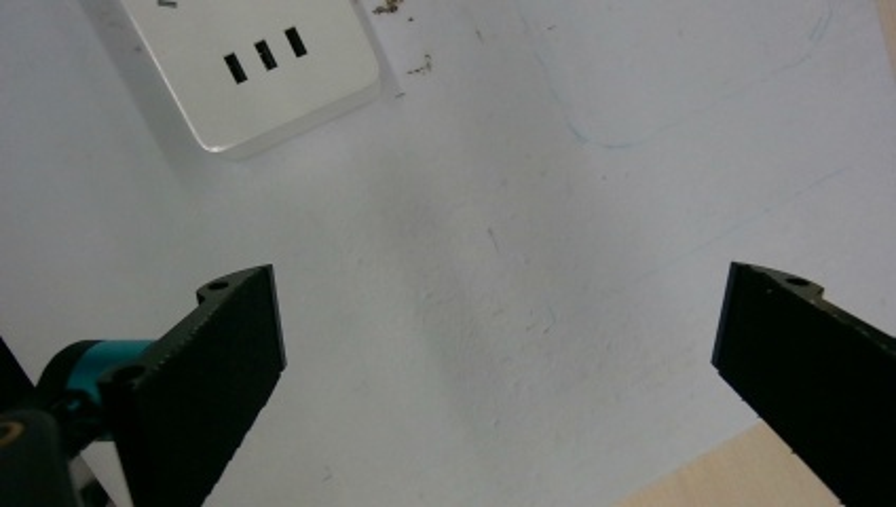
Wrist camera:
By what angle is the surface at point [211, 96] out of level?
1°

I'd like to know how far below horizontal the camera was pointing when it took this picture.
80°

